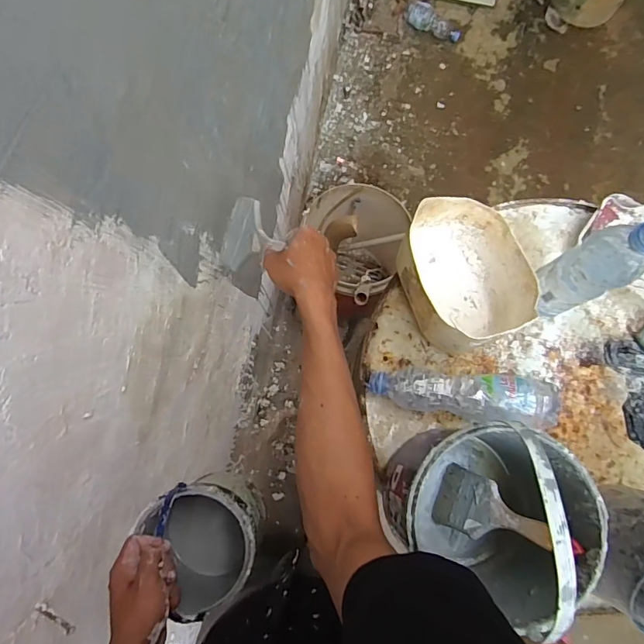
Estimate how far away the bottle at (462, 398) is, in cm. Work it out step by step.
Opposite edges: (365, 385), (559, 406)
Real size ≈ 25.7 cm
Size in the image = √((559 - 365)² + (406 - 385)²) = 195 px
Focal length ≈ 450 px
Distance = focal length · real size / size in the image = 450 · 25.7 / 195 = 59.3 cm
